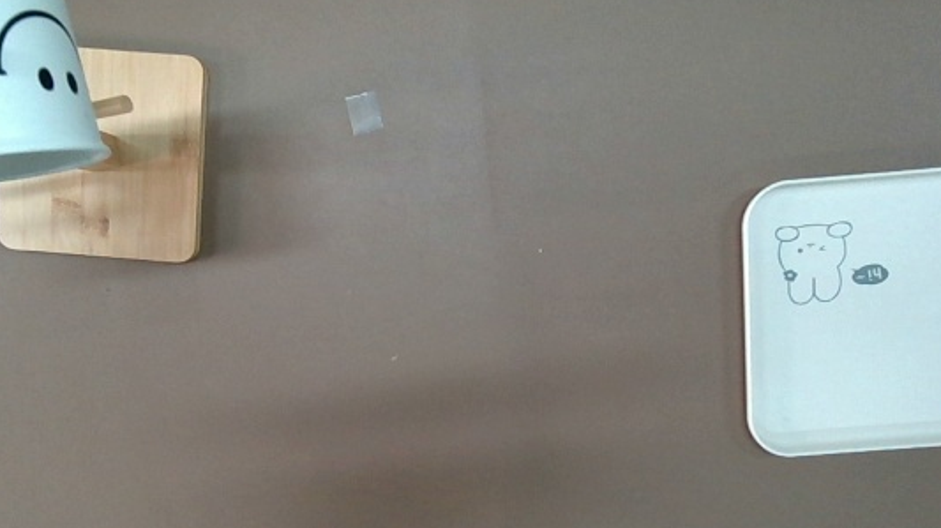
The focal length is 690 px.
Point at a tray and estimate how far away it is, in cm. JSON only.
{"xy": [855, 260], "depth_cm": 53.4}
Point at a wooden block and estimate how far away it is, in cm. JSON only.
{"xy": [133, 207], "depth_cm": 53.5}
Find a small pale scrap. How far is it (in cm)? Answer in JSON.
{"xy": [364, 115], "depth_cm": 53.4}
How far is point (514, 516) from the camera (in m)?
0.566
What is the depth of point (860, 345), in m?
0.542
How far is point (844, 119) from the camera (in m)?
0.524
